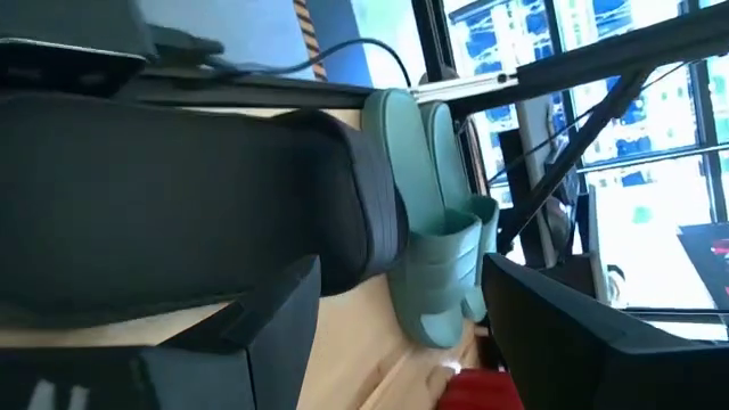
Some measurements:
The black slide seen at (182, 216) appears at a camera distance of 14.9cm.
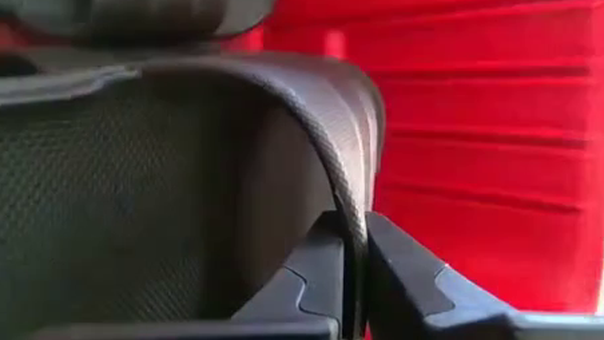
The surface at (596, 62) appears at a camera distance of 21.7cm.
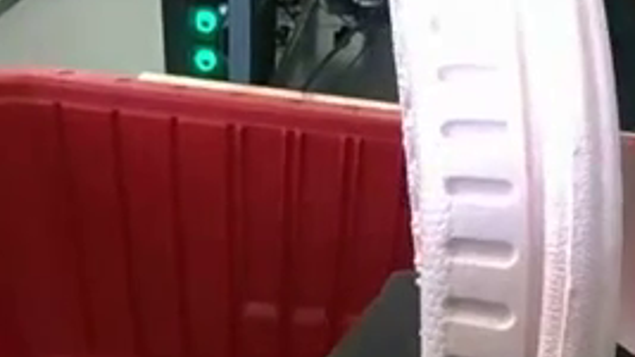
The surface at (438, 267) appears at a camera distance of 6.7cm.
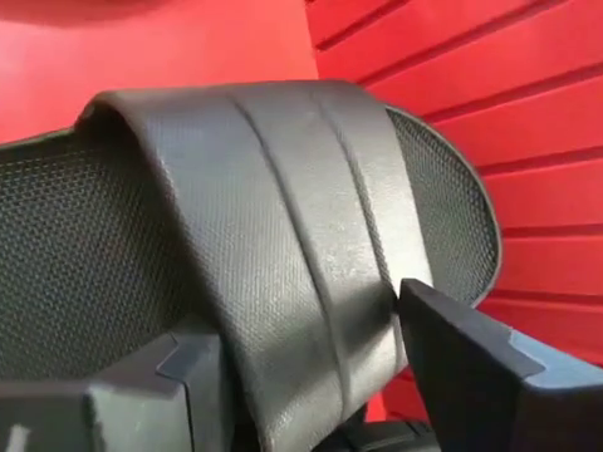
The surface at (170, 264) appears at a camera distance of 10.9cm.
